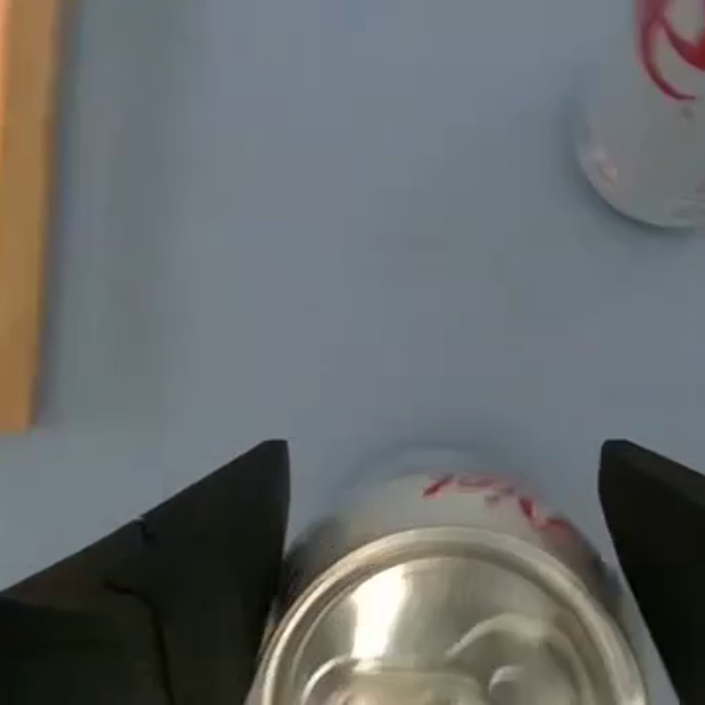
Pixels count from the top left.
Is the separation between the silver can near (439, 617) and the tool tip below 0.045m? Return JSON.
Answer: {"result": true}
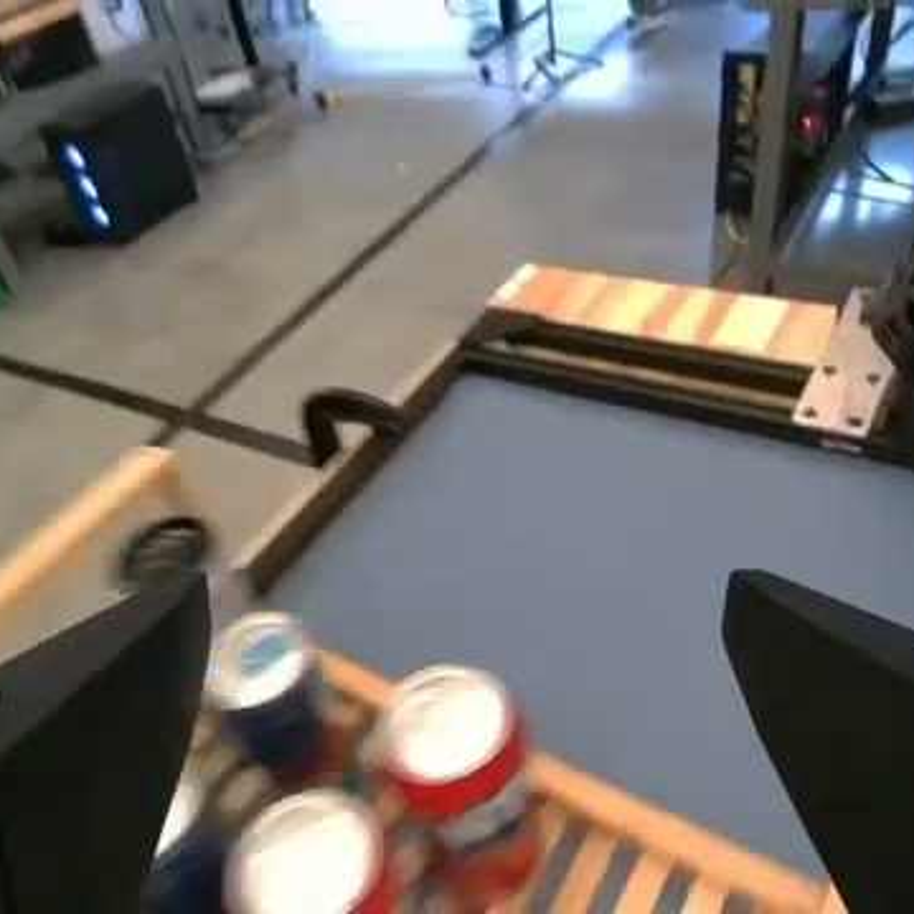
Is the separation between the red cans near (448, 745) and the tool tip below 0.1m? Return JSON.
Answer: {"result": false}
